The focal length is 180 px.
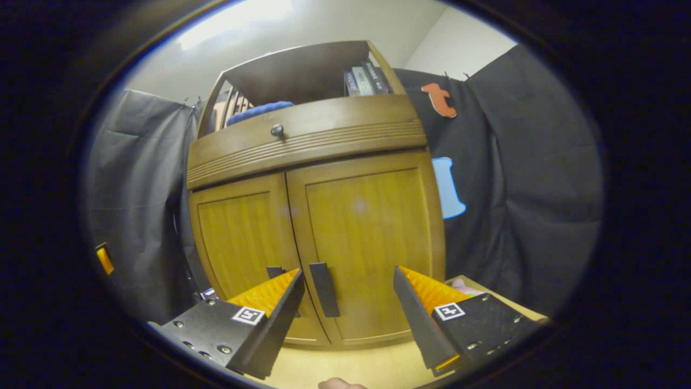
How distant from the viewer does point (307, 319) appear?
11.74 inches

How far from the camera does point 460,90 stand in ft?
2.424

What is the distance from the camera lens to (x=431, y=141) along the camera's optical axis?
72.7 cm

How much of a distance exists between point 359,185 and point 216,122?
910 mm

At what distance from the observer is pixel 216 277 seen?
289 millimetres

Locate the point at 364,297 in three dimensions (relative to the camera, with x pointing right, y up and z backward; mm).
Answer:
(37, -229, -300)

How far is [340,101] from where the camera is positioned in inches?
12.35

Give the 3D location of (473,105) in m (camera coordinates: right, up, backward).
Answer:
(0.794, 0.663, -0.715)

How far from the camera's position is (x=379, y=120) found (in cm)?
30.7

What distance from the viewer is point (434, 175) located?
302 mm

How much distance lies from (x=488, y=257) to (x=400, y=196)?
2.871 feet

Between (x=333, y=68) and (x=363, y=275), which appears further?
(x=333, y=68)

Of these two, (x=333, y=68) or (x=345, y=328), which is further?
(x=333, y=68)

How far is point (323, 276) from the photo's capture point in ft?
0.949

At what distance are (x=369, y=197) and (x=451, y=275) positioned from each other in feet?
2.492

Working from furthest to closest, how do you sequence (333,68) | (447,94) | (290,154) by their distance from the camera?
(447,94) → (333,68) → (290,154)

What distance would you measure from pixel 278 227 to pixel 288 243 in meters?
0.037

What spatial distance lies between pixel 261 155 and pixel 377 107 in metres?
0.259

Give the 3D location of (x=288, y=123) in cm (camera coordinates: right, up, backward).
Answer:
(-11.8, 17.2, -30.5)

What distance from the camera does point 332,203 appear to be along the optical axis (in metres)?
0.304

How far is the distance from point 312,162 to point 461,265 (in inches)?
34.58

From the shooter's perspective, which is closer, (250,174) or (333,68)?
(250,174)

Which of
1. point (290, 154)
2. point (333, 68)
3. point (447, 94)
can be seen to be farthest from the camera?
point (447, 94)
